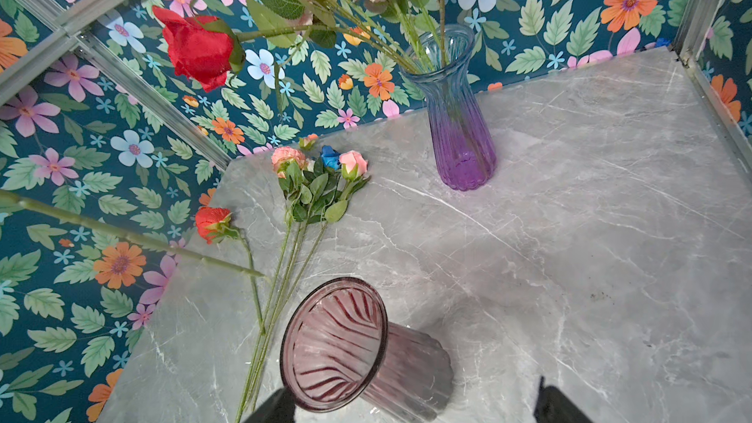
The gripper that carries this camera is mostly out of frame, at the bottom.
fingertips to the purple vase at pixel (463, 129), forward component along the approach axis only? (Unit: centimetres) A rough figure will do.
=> 39 centimetres
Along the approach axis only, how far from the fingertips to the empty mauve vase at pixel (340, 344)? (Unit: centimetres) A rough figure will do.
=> 14 centimetres
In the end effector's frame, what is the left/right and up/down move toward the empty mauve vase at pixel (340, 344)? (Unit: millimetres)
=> left by 67 millimetres / down by 121 millimetres
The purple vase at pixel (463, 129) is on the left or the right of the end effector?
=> right
